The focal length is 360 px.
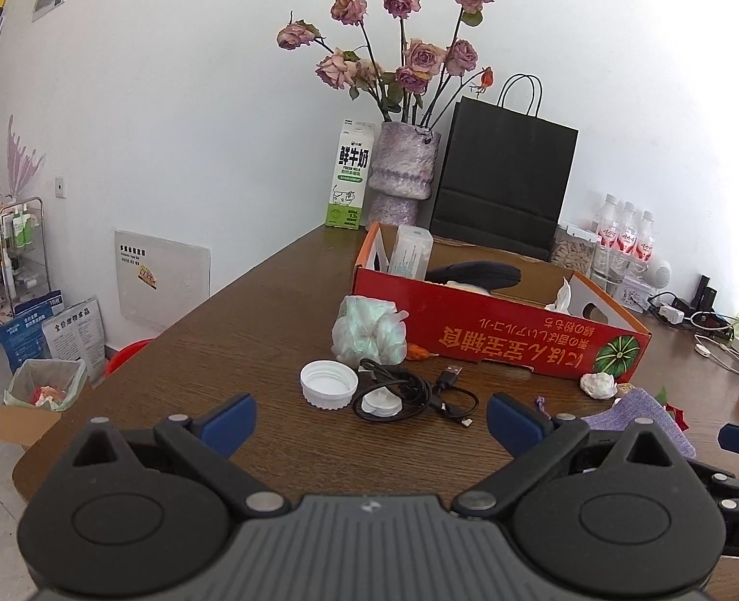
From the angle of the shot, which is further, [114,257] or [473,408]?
[114,257]

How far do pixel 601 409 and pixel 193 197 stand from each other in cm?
104.0

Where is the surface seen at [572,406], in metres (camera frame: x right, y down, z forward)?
(0.193, 0.100, 0.296)

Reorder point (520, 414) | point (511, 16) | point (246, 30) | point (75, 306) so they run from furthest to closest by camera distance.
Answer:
point (75, 306) > point (246, 30) > point (511, 16) > point (520, 414)

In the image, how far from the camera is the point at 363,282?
0.317 m

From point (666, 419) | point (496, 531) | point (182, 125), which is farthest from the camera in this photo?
point (182, 125)

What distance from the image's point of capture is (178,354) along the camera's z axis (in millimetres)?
272

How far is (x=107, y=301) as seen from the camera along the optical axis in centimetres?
112.7

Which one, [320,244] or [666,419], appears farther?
[320,244]

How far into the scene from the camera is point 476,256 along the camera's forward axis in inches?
20.69

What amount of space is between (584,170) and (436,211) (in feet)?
1.299

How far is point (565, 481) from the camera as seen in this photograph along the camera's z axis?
0.059 m

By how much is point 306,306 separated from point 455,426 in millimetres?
212

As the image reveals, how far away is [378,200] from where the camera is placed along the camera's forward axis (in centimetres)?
73.6

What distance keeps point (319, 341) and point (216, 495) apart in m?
0.276

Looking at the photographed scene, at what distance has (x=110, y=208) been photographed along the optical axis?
98.1cm

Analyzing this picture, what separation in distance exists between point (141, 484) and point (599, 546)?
0.278 feet

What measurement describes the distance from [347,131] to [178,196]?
0.556 metres

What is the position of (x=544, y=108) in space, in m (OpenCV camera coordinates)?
(0.401, -0.444, 0.680)

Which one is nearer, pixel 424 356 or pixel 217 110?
pixel 424 356

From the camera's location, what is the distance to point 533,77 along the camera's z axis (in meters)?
0.656

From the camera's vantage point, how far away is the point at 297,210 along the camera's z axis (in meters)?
0.881

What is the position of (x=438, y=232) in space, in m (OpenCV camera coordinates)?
(0.141, -0.138, 0.725)
